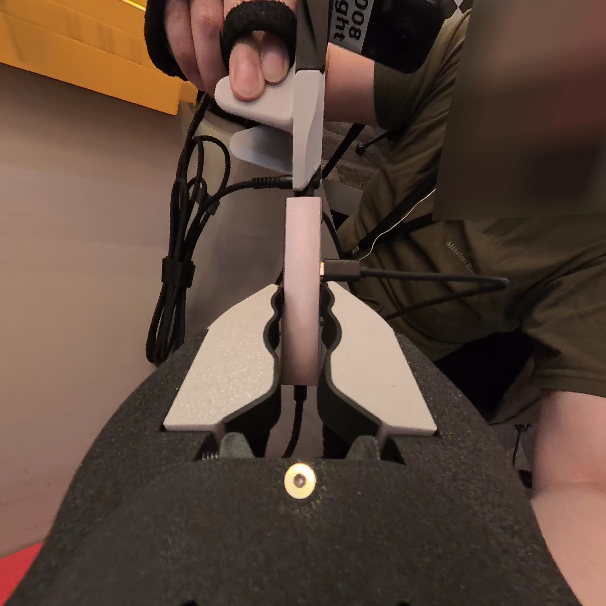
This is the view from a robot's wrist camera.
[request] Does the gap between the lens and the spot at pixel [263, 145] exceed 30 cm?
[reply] nope
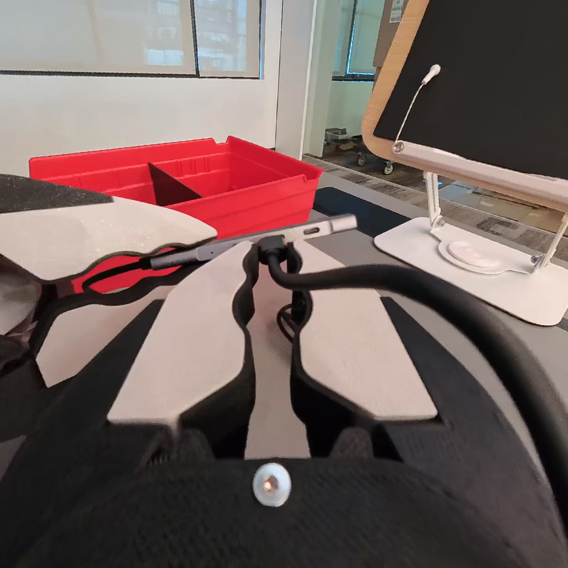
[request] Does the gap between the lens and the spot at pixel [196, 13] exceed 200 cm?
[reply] yep
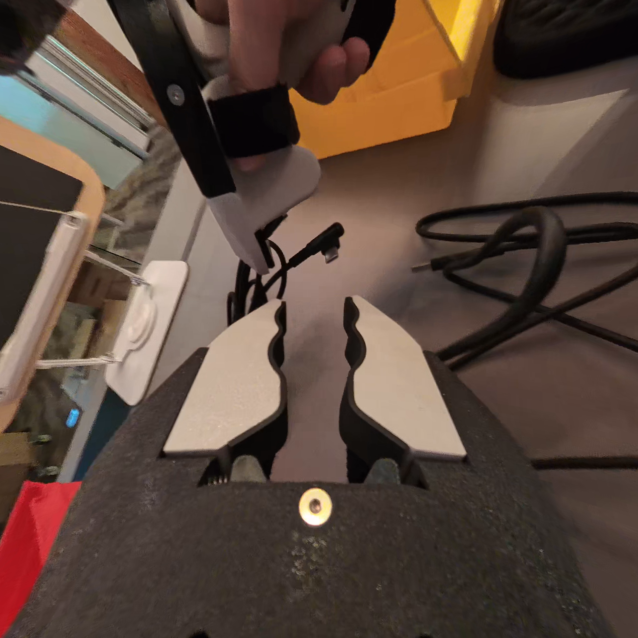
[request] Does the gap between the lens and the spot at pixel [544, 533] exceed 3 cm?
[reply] yep
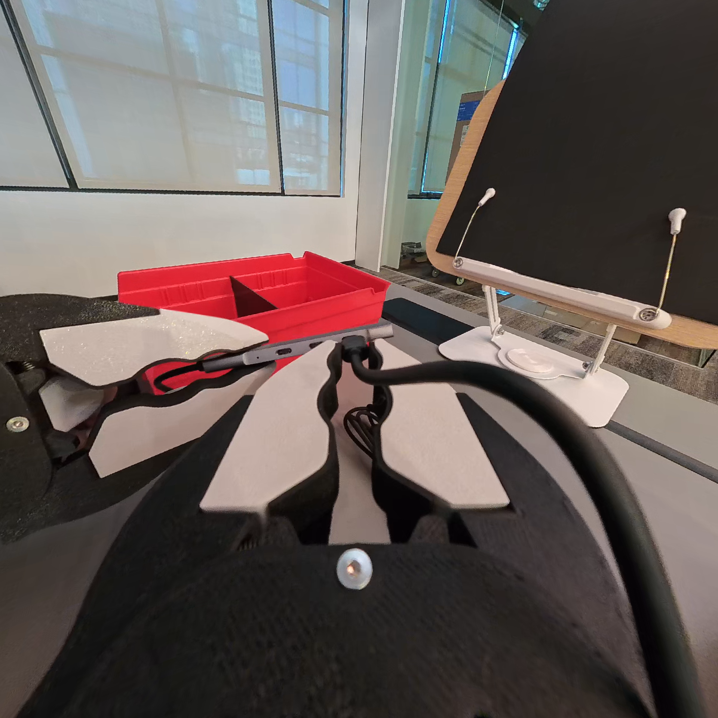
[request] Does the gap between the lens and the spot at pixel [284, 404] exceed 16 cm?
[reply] nope
